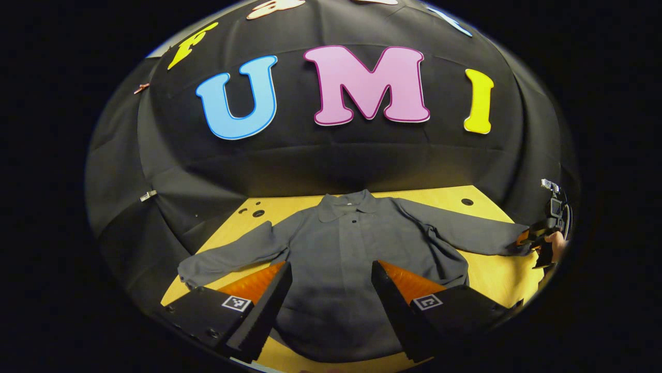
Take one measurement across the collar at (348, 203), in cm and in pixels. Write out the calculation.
Actual size ≈ 22.0 cm
Edge pixels: (317, 210), (374, 198)
Size in pixels = √((374 − 317)² + (210 − 198)²) = 58 px
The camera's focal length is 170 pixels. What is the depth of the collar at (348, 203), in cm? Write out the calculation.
Depth = focal length × actual size / size in pixels = 170 × 22.0 / 58 = 64.5 cm
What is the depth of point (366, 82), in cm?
36.6
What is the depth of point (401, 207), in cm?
53.0
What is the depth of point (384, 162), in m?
0.550
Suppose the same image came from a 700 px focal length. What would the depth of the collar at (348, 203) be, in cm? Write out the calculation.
Depth = focal length × actual size / size in pixels = 700 × 22.0 / 58 = 265.5 cm
